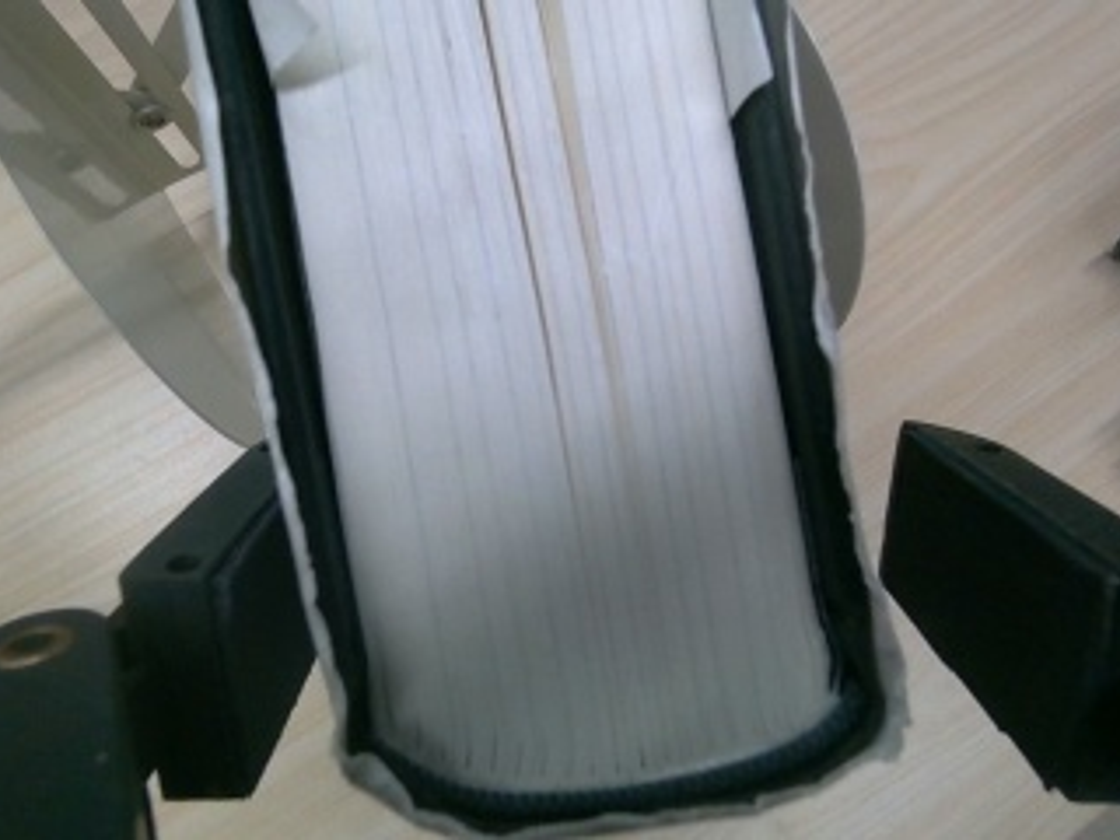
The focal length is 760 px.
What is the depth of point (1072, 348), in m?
0.300
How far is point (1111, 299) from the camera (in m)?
0.305
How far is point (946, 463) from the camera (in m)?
0.087
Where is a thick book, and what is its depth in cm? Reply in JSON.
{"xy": [572, 390], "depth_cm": 5.7}
